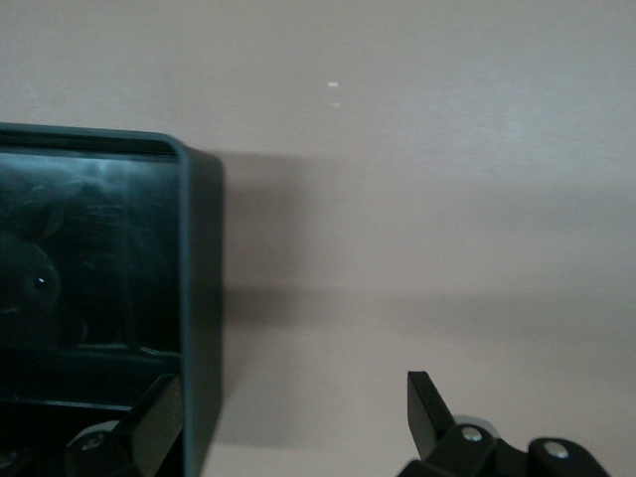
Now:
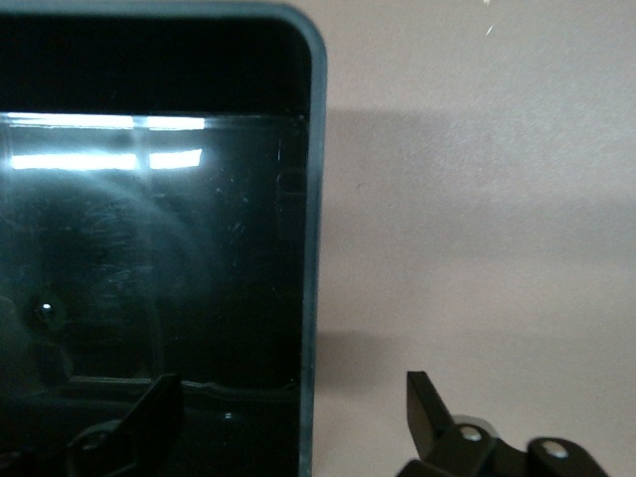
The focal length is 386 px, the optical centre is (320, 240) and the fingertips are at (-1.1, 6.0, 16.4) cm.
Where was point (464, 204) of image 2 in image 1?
[335, 208]
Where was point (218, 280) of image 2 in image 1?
[160, 265]
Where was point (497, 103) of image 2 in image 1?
[353, 150]
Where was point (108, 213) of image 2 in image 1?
[83, 217]
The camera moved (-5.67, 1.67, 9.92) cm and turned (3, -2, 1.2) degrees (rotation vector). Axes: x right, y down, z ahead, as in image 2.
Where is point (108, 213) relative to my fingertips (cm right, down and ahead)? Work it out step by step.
In image 1: (83, 217)
Lens distortion: small
Without the rotation = (83, 217) rotated by (-3, 2, -1.2) degrees = (101, 242)
Parallax in y = 242 - 213 = 29 px
Pixels from centre = 242 - 240 = 2 px
Depth = (focal length · move down - pixels from centre · move ahead) / parallax = (386 · 1.67 - 2 · 9.92) / 29 = (644.62 - 19.84) / 29 = 624.78 / 29 = 21.5 cm
Right of the camera = (x - centre x) · depth / focal length = (108 - 320) · 21.5 / 386 = -11.8 cm
Down from the camera = (y - centre y) · depth / focal length = (213 - 240) · 21.5 / 386 = -1.5 cm
From the fingertips = (right, down, depth) - fingertips = (-11.8, -1.5, 21.5) - (-1.1, 6.0, 16.4) = (-10.7, -7.5, 5.1) cm
Between the fingers? no
